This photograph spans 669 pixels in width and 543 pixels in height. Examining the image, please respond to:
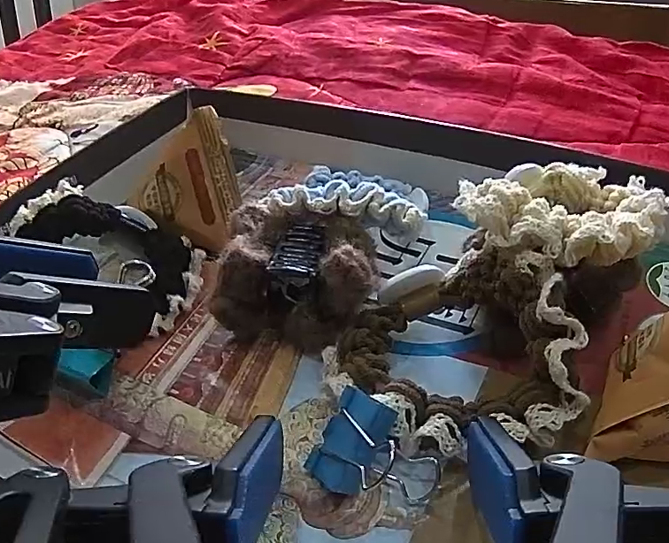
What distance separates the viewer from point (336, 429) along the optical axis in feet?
0.553

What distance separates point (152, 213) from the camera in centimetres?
25.3

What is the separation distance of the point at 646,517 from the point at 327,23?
1.655 ft

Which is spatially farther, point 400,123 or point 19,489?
point 400,123

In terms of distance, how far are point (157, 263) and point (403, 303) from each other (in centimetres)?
9.0

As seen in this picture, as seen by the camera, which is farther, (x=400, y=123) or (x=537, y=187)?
(x=400, y=123)

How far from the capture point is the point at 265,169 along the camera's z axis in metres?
0.307

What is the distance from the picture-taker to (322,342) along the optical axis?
20.9 centimetres

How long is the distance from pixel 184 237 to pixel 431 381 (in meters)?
0.112

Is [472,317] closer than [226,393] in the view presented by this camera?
No

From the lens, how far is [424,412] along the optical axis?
174 mm

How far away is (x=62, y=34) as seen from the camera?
56.5cm

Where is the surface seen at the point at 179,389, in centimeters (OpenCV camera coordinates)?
(-4.9, 3.7, 20.1)

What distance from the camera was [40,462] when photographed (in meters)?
0.172

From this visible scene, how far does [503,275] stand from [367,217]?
5.5cm

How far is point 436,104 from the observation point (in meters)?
0.384

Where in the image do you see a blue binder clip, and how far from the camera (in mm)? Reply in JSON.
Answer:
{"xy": [351, 439], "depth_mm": 166}

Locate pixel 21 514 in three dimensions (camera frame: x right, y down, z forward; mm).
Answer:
(-43, 33, 79)

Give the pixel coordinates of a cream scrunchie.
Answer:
(568, 210)
